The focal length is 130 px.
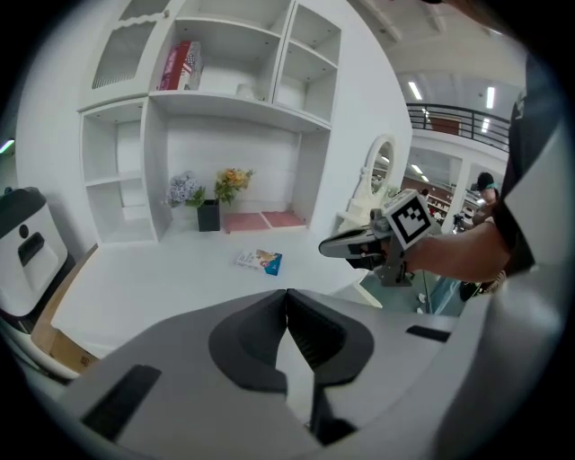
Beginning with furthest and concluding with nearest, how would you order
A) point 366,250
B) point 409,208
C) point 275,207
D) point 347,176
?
point 347,176
point 275,207
point 366,250
point 409,208

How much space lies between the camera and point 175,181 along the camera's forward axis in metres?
0.353

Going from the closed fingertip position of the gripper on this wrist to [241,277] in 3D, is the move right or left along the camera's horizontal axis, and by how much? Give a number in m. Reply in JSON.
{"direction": "left", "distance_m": 0.136}

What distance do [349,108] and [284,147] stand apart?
0.613m

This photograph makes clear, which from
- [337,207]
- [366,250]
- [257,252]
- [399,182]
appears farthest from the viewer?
[399,182]

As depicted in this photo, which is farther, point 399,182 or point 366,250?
point 399,182

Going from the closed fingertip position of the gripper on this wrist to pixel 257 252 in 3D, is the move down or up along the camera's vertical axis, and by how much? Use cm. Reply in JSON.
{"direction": "down", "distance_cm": 3.4}

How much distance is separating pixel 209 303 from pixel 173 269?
0.170 meters

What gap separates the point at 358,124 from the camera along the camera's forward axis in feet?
2.742

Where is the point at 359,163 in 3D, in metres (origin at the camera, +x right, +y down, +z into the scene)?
(0.648, -0.552, 1.039)

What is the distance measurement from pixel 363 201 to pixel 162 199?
4.753 feet

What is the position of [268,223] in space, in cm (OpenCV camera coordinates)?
(-9.1, -1.9, 69.3)

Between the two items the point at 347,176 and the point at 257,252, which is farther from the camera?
the point at 347,176

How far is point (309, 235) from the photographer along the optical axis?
2.196 ft

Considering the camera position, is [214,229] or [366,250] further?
[214,229]

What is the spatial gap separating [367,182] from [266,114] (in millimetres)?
1082

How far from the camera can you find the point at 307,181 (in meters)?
0.714

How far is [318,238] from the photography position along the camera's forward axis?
0.658 m

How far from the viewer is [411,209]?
15.2 centimetres

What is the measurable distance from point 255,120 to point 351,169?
0.837 metres

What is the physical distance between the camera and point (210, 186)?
2.041 feet

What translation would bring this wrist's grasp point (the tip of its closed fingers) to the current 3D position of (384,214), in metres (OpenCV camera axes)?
(0.134, -0.071, 0.059)

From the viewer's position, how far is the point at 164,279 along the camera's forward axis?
28.7 cm

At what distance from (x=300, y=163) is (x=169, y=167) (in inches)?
27.21

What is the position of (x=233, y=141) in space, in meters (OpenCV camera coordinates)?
(-0.258, -0.420, 0.576)

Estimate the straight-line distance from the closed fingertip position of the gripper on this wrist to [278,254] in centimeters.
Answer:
36.0

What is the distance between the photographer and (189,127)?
1.488 feet
